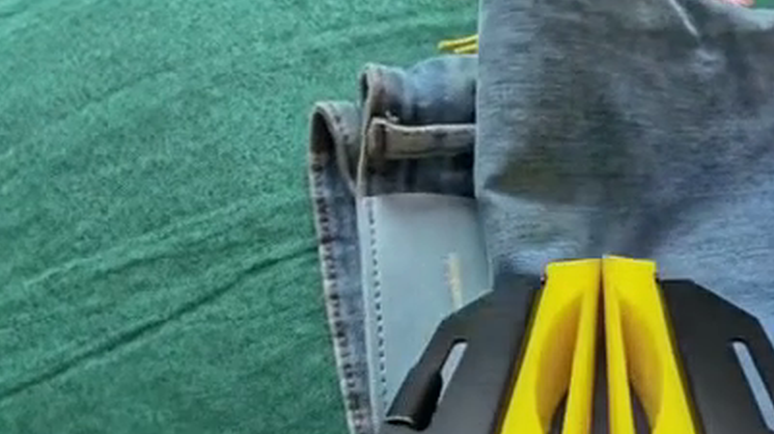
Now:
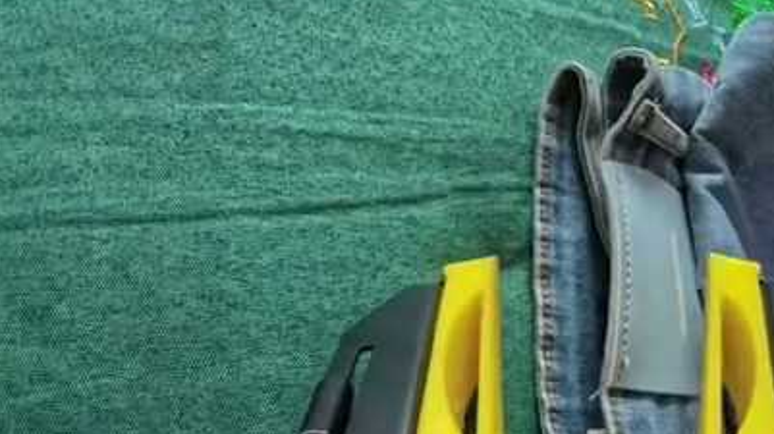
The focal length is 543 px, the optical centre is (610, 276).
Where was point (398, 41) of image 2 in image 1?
[170, 149]
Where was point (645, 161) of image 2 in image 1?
[409, 181]
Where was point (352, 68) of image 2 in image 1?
[137, 194]
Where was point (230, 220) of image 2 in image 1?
[79, 367]
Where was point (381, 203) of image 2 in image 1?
[182, 311]
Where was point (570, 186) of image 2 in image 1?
[346, 233]
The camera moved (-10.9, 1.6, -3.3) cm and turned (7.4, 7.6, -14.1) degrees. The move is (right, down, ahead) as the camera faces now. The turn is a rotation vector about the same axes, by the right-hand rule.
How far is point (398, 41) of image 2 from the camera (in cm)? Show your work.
Match in image 1: (170, 149)
Lens distortion: too large to triangulate
Depth: about 20.1 cm
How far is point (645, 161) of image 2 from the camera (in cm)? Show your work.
Match in image 1: (409, 181)
Lens distortion: too large to triangulate
Depth: about 22.5 cm
